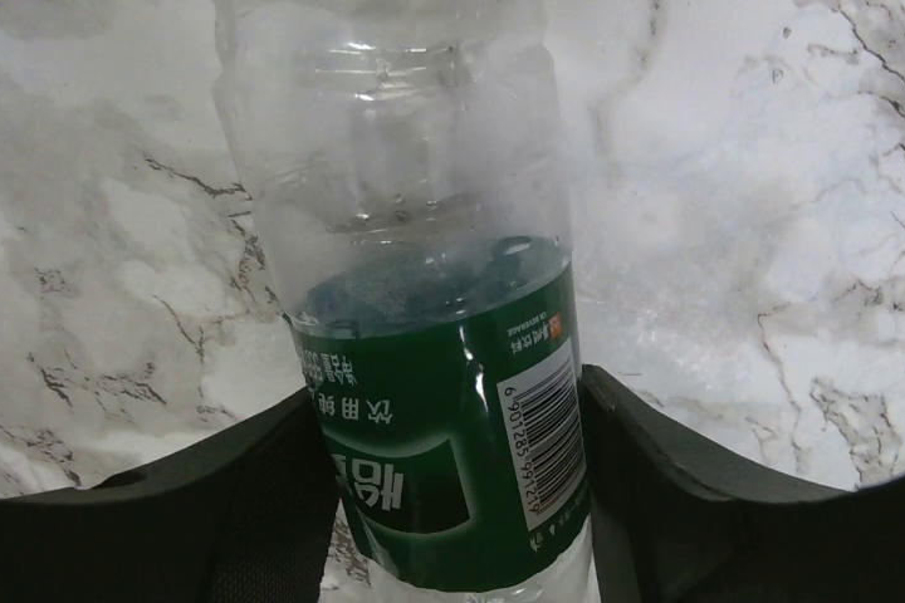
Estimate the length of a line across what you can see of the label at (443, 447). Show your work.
True size ≈ 5.0 cm
Opposite edges: (338, 471), (579, 417)
Apparent size = √((579 - 338)² + (471 - 417)²) = 247 px
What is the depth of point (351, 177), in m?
0.14
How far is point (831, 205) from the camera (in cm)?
16.0
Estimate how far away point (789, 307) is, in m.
0.17
